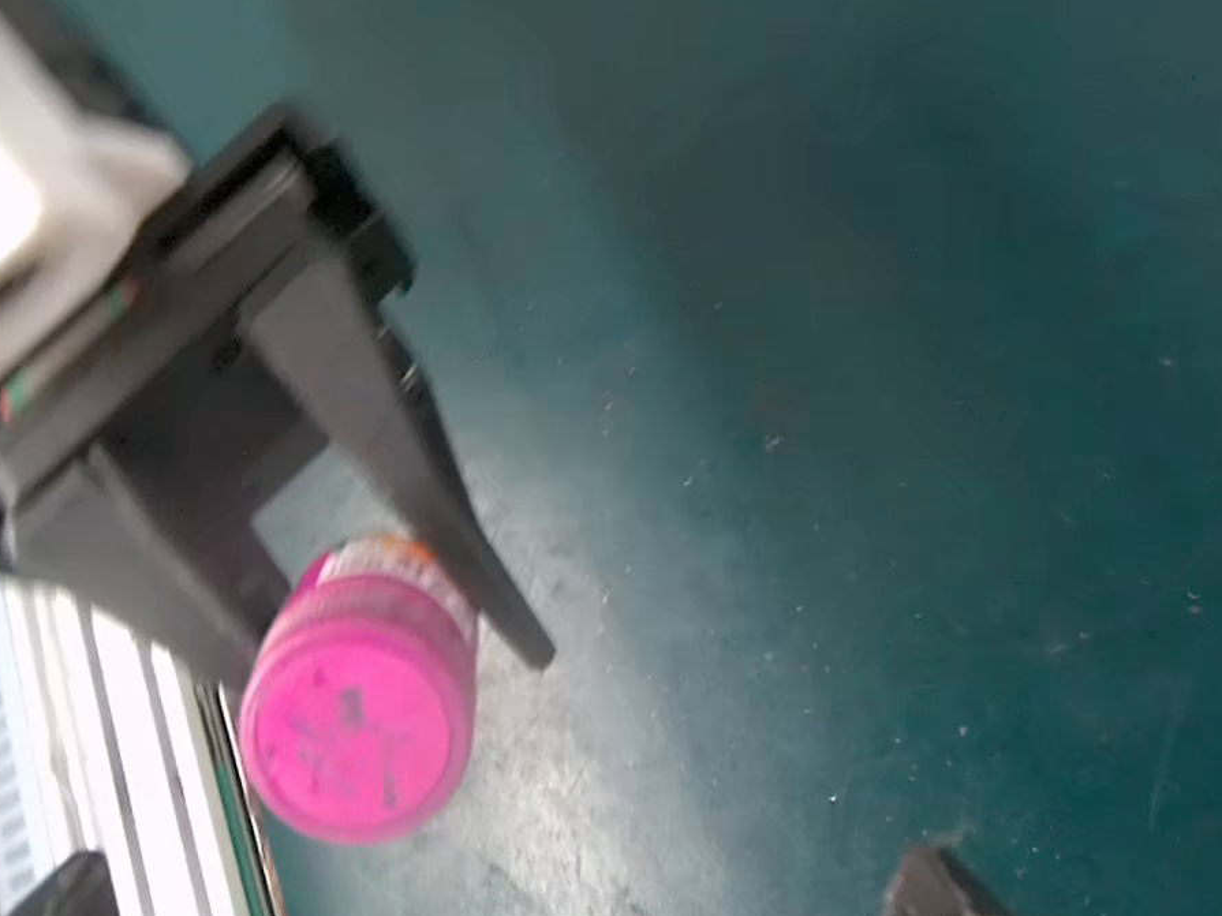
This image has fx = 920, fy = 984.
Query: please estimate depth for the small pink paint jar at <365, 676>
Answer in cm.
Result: About 13.0 cm
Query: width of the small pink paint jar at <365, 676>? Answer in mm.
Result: About 32 mm
